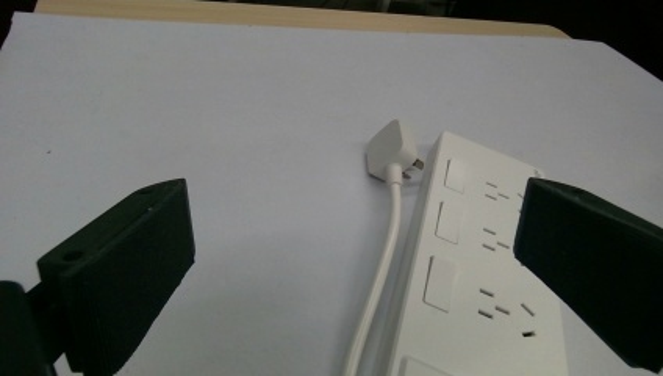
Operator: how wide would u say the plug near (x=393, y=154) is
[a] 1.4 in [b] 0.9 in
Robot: [a]
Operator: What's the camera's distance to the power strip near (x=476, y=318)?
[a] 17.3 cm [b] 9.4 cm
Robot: [a]
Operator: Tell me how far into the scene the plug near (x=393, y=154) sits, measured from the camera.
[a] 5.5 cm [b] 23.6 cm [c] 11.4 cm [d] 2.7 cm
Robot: [b]
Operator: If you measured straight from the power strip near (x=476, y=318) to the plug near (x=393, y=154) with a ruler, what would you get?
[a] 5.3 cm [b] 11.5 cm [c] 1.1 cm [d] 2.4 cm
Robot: [b]
